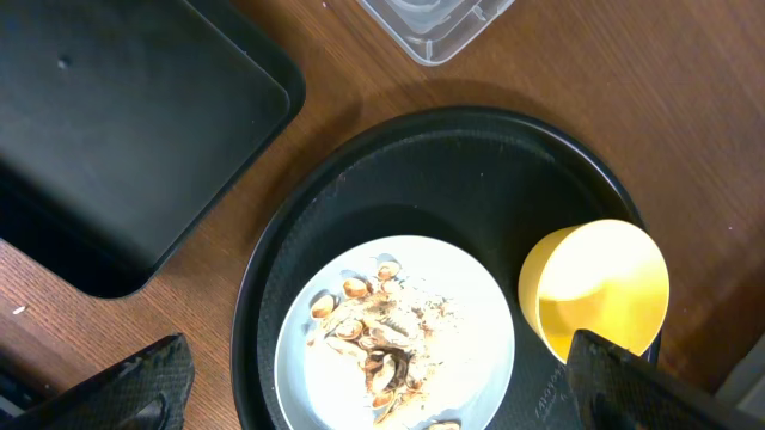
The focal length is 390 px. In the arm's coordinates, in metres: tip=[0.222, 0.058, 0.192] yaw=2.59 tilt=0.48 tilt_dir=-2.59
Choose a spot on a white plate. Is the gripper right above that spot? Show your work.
White plate: at (319, 395)
Going straight down, the gripper lands at: (319, 252)
Gap right in the image ≈ 0.000 m
Gap up in the image ≈ -0.111 m
Image right, in the arm's axes = (cos(yaw), sin(yaw)) = (cos(2.59), sin(2.59)) = (-0.852, 0.524)
Image up, in the arm's axes = (-sin(yaw), cos(yaw)) = (-0.524, -0.852)
Move = gap right × image right + gap up × image up = 0.000 × (-0.852, 0.524) + (-0.111) × (-0.524, -0.852) = (0.058, 0.095) m
Goal = tip + move = (0.222, 0.058) + (0.058, 0.095) = (0.280, 0.153) m
Distance to move = √(0.058² + 0.095²) = 0.111 m
Lined up (within 0.02 m)? 0.111 ≥ 0.02, so no
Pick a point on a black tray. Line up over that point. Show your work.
Black tray: at (469, 177)
Going straight down, the gripper lands at: (319, 252)
Gap right in the image ≈ 0.120 m
Gap up in the image ≈ 0.059 m
Image right, in the arm's axes = (cos(yaw), sin(yaw)) = (cos(2.59), sin(2.59)) = (-0.852, 0.524)
Image up, in the arm's axes = (-sin(yaw), cos(yaw)) = (-0.524, -0.852)
Move = gap right × image right + gap up × image up = 0.120 × (-0.852, 0.524) + 0.059 × (-0.524, -0.852) = (-0.133, 0.013) m
Goal = tip + move = (0.222, 0.058) + (-0.133, 0.013) = (0.089, 0.071) m
Distance to move = √((-0.133)² + 0.013²) = 0.134 m
Lined up before the move (within 0.02 m)? 0.134 ≥ 0.02, so no
